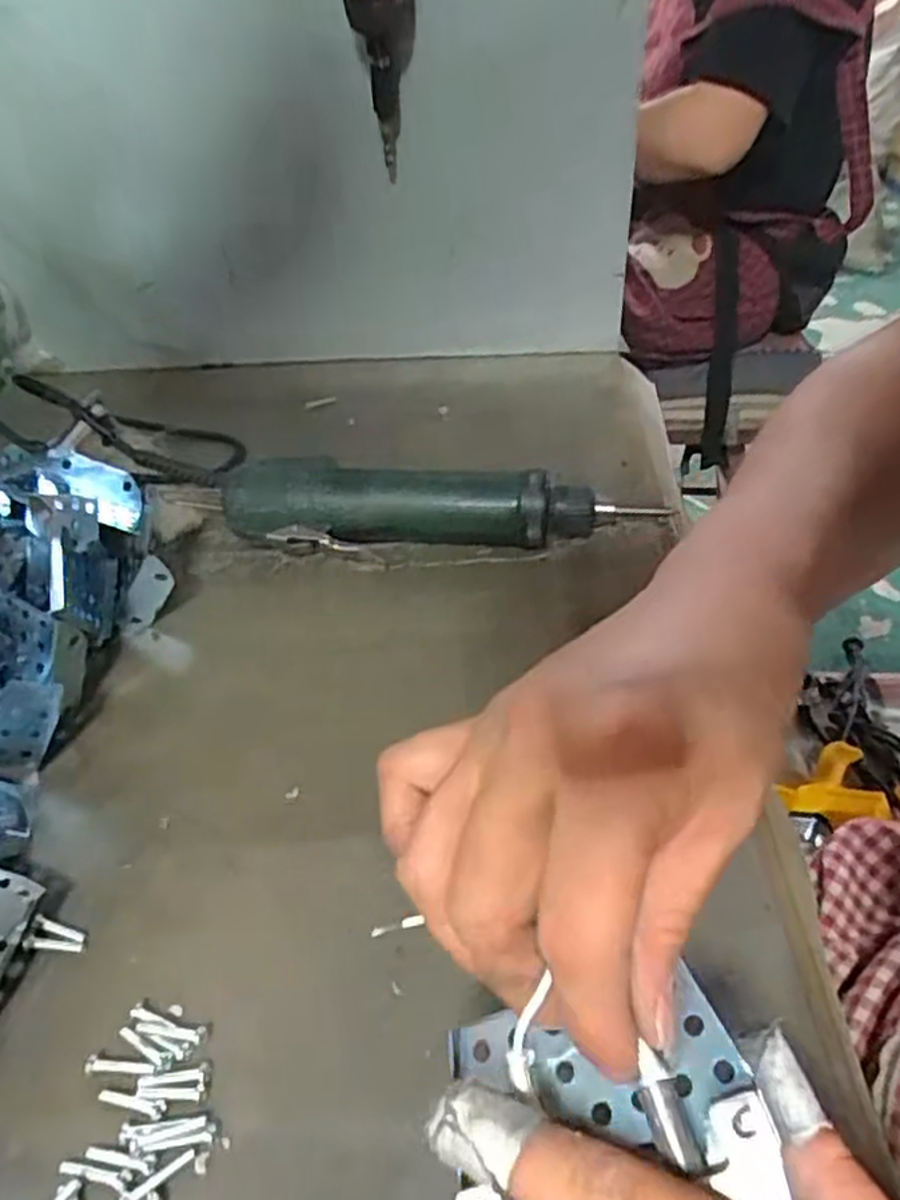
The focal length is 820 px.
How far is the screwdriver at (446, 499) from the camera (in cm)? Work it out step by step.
Edges: (221, 493), (671, 516)
True size across the line of sight ≈ 25.3 cm
Size in the image = √((671 − 221)² + (516 − 493)²) = 451 px
Distance from the camera = focal length × true size / size in the image = 820 × 25.3 / 451 = 46.0 cm
